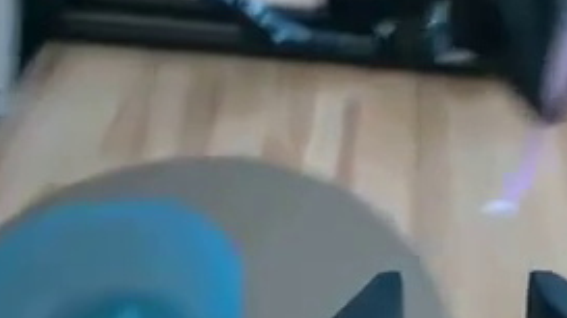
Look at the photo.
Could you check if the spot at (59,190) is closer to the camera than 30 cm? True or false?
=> False
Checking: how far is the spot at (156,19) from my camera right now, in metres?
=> 0.735 m
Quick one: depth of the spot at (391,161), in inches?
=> 23.9 in
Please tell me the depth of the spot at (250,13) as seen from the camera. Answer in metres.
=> 0.677 m
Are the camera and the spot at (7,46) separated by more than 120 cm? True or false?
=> False
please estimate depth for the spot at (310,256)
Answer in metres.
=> 0.535 m
